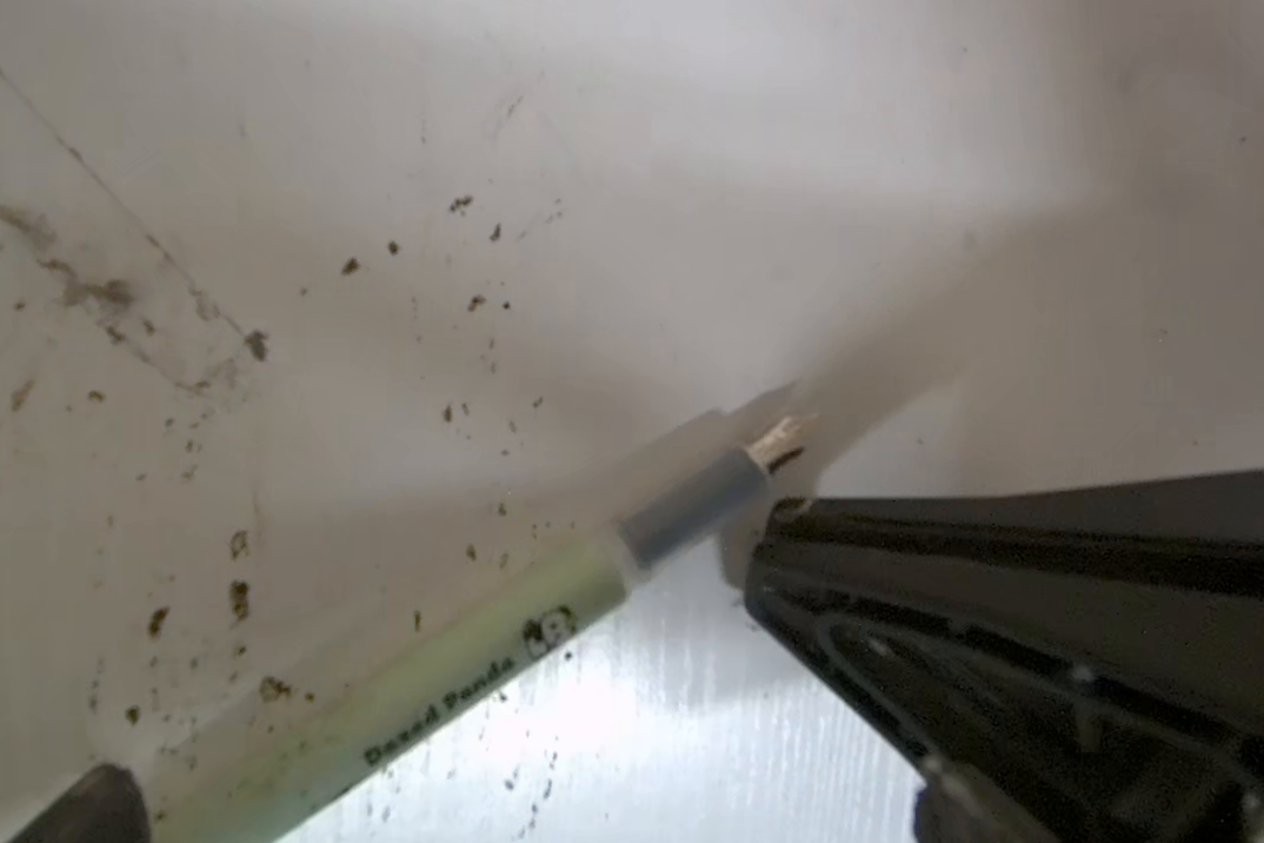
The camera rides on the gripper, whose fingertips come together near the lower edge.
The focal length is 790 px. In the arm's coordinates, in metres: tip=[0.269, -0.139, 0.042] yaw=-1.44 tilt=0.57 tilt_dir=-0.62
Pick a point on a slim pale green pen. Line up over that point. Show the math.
Slim pale green pen: at (330, 751)
Spot straight below the gripper: (461, 703)
Offset right in the image ≈ -0.020 m
Offset up in the image ≈ -0.003 m
Image right, in the arm's axes = (cos(yaw), sin(yaw)) = (cos(-1.44), sin(-1.44)) = (0.130, -0.991)
Image up, in the arm's axes = (-sin(yaw), cos(yaw)) = (0.991, 0.130)
Move = offset right × image right + offset up × image up = -0.020 × (0.130, -0.991) + (-0.003) × (0.991, 0.130) = (-0.006, 0.019) m
Target = tip + move = (0.269, -0.139) + (-0.006, 0.019) = (0.263, -0.120) m
Distance to move = √((-0.006)² + 0.019²) = 0.01992 m
Already lined up (within 0.02 m)? 0.01992 < 0.02, so yes
